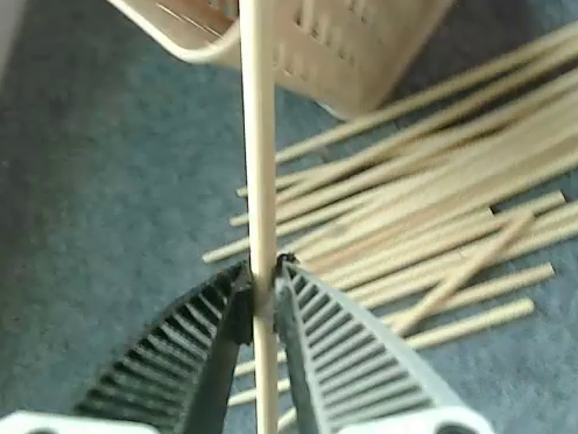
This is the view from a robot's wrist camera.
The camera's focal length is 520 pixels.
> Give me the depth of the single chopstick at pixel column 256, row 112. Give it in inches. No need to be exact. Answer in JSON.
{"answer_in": 4}
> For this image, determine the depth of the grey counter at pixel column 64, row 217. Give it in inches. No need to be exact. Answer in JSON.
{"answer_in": 15}
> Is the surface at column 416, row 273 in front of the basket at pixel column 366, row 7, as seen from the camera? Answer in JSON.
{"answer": false}
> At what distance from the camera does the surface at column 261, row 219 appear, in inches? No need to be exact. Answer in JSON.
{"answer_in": 5}
